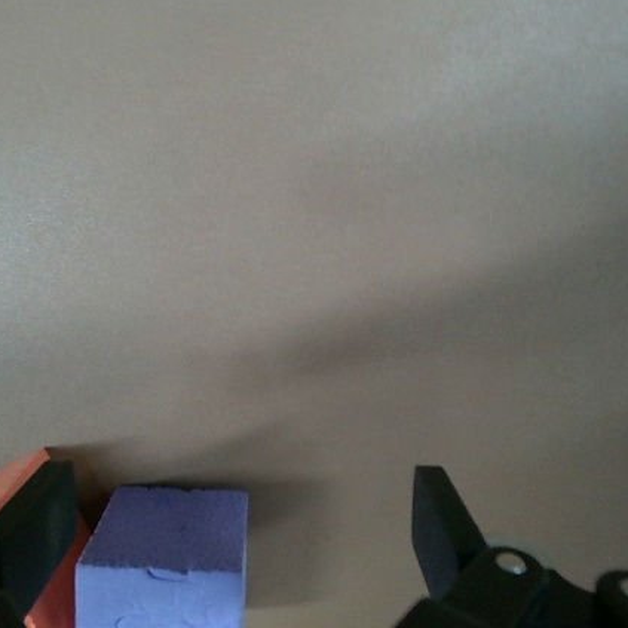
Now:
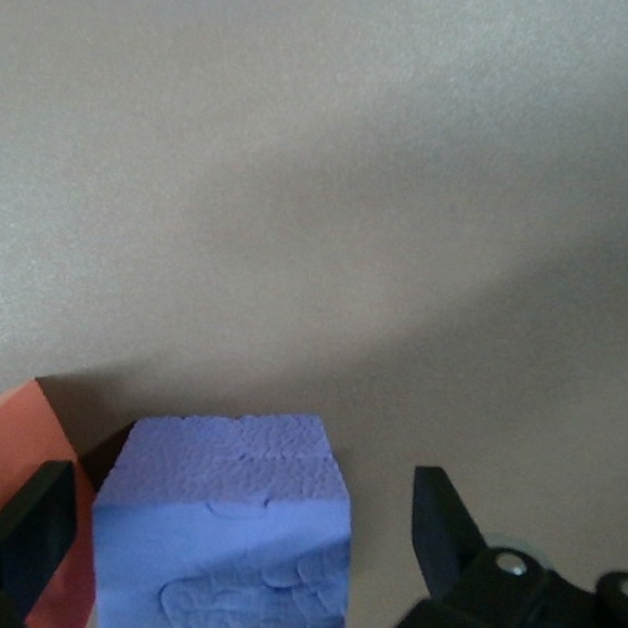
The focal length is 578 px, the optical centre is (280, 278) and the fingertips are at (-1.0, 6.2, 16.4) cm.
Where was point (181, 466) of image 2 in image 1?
[139, 534]
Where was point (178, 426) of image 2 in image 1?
[144, 496]
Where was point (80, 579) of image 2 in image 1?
[64, 621]
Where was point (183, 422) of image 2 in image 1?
[148, 492]
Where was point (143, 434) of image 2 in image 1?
[118, 501]
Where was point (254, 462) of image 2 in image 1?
[189, 534]
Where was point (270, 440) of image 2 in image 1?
[205, 514]
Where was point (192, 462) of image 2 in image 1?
[147, 530]
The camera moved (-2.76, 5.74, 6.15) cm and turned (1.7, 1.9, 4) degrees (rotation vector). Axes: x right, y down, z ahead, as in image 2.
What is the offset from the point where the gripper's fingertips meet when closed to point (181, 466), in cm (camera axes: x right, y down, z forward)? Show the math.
In image 1: (139, 534)
Lens distortion: small
Without the rotation = (139, 534) rotated by (-1.7, -1.9, -4) degrees = (136, 567)
Shift in y = 567 - 466 = 101 px
Pixels from centre = 567 - 278 = 289 px
Depth = (focal length * move down - pixels from centre * move ahead) / shift = (578 * 5.74 - 289 * 6.15) / 101 = (3317.72 - 1777.35) / 101 = 1540.37 / 101 = 15.3 cm
Right of the camera = (x - centre x) * depth / focal length = (181 - 280) * 15.3 / 578 = -2.6 cm
Down from the camera = (y - centre y) * depth / focal length = (466 - 278) * 15.3 / 578 = 5.0 cm
From the fingertips = (right, down, depth) - fingertips = (-2.6, 5.0, 15.3) - (-1.0, 6.2, 16.4) = (-1.6, -1.2, -1.1) cm
Between the fingers? maybe
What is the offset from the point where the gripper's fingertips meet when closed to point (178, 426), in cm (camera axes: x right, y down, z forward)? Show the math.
In image 1: (144, 496)
Lens distortion: small
Without the rotation = (144, 496) rotated by (-1.7, -1.9, -4) degrees = (138, 528)
Shift in y = 528 - 426 = 102 px
Pixels from centre = 528 - 278 = 250 px
Depth = (focal length * move down - pixels from centre * move ahead) / shift = (578 * 5.74 - 250 * 6.15) / 102 = (3317.72 - 1537.5) / 102 = 1780.22 / 102 = 17.5 cm
Right of the camera = (x - centre x) * depth / focal length = (178 - 280) * 17.5 / 578 = -3.1 cm
Down from the camera = (y - centre y) * depth / focal length = (426 - 278) * 17.5 / 578 = 4.5 cm
From the fingertips = (right, down, depth) - fingertips = (-3.1, 4.5, 17.5) - (-1.0, 6.2, 16.4) = (-2.1, -1.7, 1.1) cm
Between the fingers? maybe
